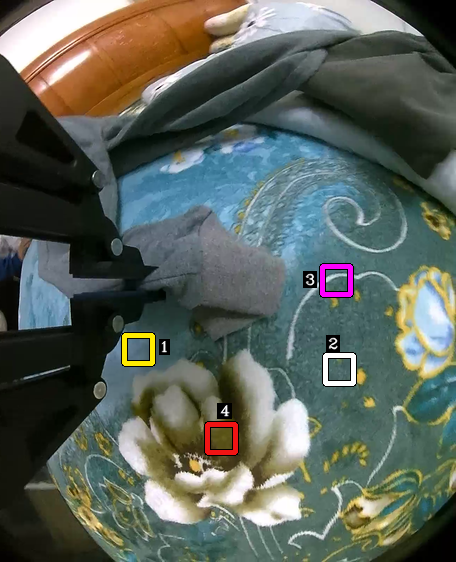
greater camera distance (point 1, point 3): point 1
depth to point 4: 5 inches
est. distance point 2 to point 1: 6 inches
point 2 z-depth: 5 inches
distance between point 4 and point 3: 6 inches
